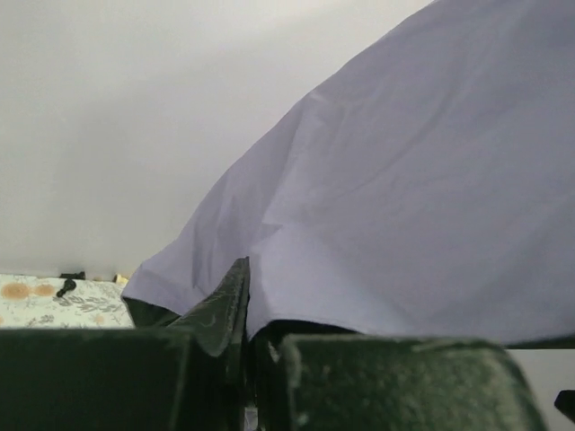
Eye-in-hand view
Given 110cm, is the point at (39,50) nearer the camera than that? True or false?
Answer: true
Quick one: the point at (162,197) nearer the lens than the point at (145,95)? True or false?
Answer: false
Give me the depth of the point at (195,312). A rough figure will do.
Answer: about 9cm
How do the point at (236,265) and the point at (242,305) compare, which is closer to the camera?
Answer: the point at (242,305)
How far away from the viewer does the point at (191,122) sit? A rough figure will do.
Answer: about 60cm
